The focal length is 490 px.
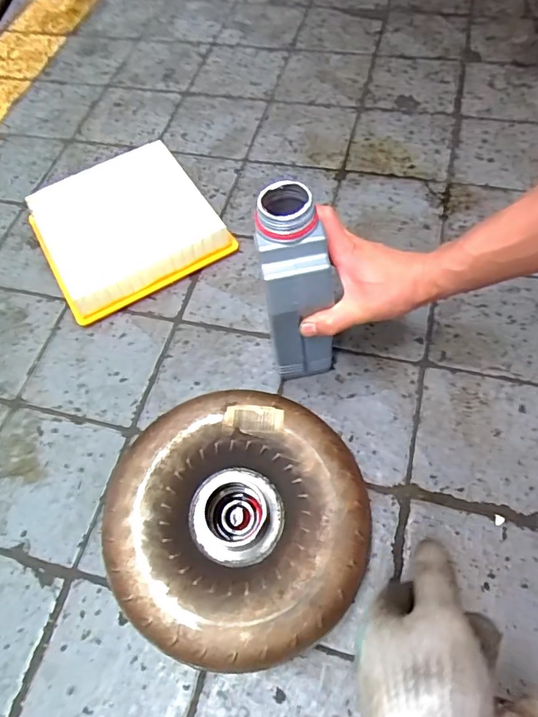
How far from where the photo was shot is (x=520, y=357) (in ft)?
1.852

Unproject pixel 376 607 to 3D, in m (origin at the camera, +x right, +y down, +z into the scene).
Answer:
(0.074, 0.172, 0.337)

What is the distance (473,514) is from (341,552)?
0.553 feet

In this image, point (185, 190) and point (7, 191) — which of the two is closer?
point (185, 190)

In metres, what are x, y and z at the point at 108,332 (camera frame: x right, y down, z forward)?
(-0.204, -0.033, 0.629)

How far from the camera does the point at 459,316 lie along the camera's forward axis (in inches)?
23.44

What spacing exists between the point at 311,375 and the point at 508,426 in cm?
21.9

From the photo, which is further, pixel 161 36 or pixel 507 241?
pixel 161 36

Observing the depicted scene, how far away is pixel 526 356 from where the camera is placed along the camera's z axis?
56.4cm

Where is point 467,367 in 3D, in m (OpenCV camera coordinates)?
(0.227, 0.011, 0.562)

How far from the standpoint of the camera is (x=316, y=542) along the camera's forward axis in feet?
1.319

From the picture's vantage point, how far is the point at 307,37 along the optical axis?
3.047 ft

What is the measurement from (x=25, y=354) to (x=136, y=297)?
0.507ft

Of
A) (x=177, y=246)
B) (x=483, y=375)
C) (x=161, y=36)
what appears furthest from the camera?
(x=161, y=36)

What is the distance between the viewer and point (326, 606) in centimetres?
38.4

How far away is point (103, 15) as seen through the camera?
3.364 ft

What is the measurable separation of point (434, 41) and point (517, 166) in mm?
346

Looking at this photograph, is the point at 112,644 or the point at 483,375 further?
the point at 483,375

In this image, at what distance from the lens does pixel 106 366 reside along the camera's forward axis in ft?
1.981

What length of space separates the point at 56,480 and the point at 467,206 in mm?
631

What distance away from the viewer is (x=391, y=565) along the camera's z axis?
0.470 m

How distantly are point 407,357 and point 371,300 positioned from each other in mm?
139

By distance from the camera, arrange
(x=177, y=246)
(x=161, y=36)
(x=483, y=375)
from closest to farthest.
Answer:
(x=483, y=375) < (x=177, y=246) < (x=161, y=36)
